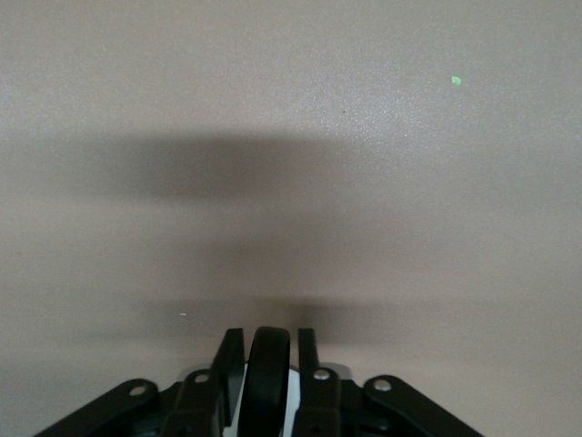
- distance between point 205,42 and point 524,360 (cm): 23
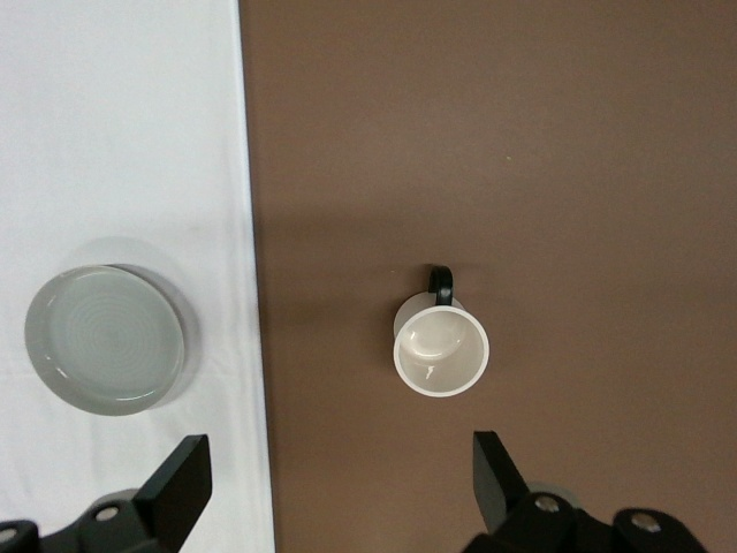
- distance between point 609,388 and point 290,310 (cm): 39
